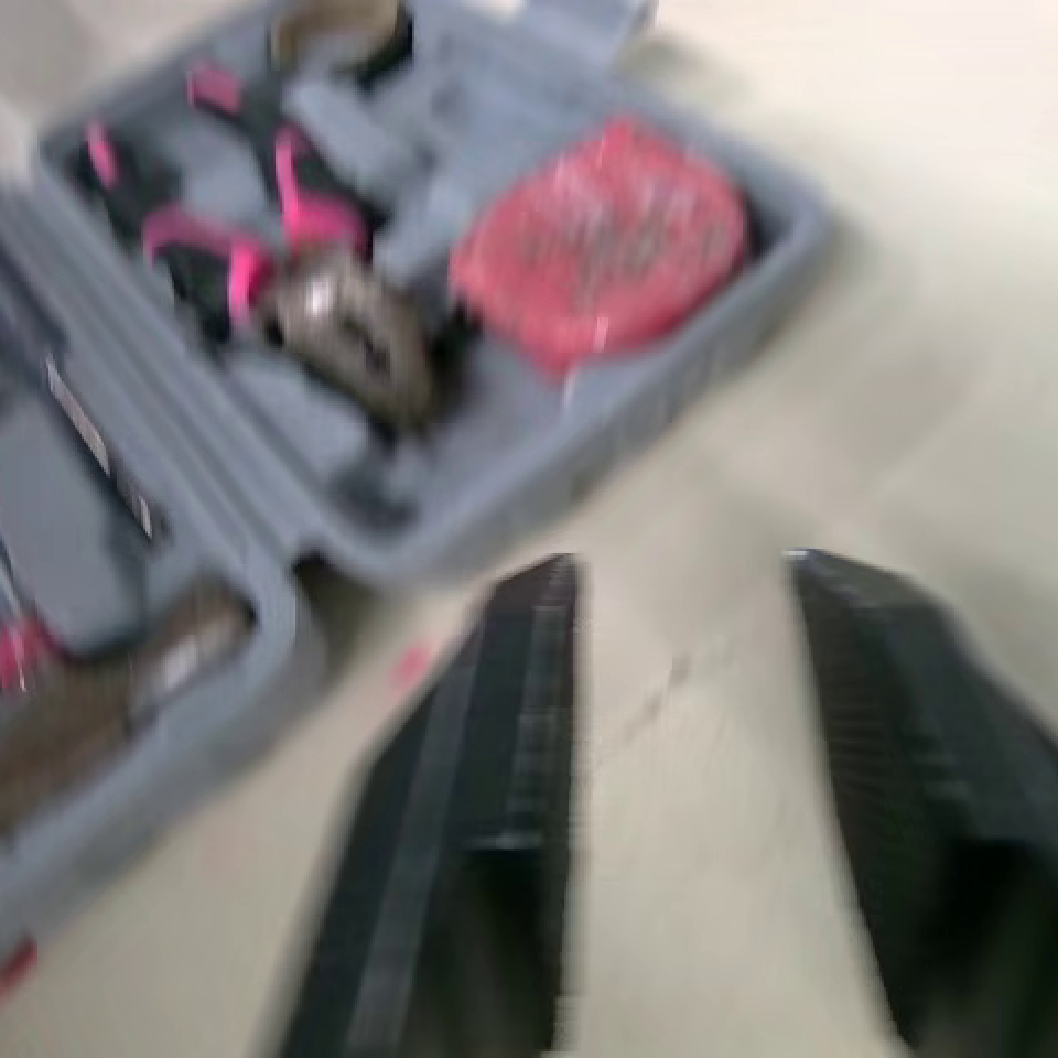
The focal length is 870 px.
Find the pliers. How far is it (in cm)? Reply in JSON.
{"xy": [316, 298], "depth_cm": 19.1}
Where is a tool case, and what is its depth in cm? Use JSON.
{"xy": [265, 472], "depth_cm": 17.3}
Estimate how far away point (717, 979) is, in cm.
12.4
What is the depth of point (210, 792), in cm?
15.2
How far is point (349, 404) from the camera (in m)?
0.182
